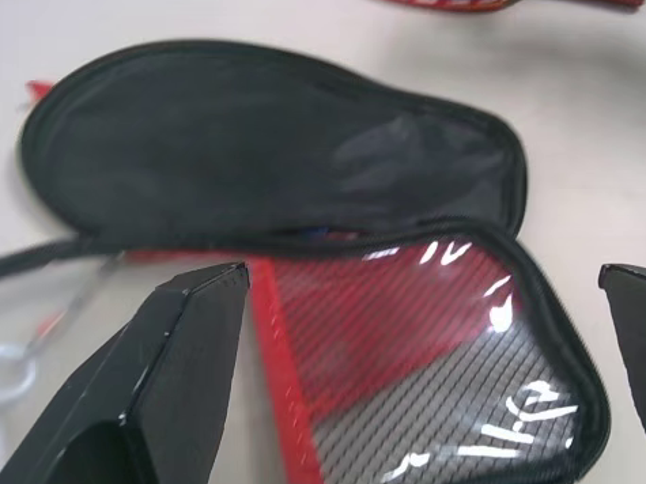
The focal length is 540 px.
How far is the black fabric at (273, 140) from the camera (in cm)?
28.8
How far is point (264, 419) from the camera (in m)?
0.191
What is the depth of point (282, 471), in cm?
17.8
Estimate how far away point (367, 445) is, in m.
0.180
